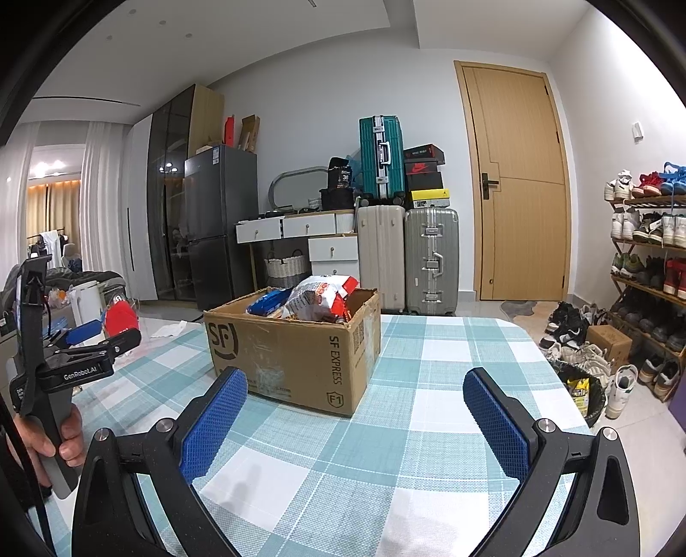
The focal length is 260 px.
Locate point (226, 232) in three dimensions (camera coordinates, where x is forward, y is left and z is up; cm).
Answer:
(194.3, 105.4, 52.8)

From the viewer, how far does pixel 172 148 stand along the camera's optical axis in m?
1.944

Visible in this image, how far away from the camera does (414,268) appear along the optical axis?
1.677 meters

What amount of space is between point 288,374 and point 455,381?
20.7 cm

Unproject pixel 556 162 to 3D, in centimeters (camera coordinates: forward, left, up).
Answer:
(161.5, -183.2, 122.2)

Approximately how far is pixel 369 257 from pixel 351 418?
5.028 feet

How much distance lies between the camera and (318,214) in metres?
1.756

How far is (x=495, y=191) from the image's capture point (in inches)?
73.29

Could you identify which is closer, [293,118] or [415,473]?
[415,473]

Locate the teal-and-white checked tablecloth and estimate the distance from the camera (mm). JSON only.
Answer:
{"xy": [407, 406], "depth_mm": 272}

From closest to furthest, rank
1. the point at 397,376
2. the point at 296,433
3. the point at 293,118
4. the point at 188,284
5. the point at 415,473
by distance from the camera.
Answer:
the point at 415,473 < the point at 296,433 < the point at 397,376 < the point at 293,118 < the point at 188,284

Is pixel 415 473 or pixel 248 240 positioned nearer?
pixel 415 473

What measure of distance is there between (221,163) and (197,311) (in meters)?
1.374

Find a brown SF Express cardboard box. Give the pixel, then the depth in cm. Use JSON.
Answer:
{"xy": [299, 355], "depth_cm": 25.5}

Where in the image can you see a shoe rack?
[647,274]

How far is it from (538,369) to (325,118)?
2499 mm

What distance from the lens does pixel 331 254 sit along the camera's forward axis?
1.799 m

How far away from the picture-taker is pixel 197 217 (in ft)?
6.519

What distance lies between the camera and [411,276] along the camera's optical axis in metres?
1.703

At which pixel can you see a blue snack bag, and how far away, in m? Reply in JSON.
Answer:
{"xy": [268, 300], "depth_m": 0.360}

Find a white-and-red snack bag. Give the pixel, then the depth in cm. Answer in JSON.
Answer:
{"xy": [322, 297], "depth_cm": 29.2}

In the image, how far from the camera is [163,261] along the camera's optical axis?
7.638 feet
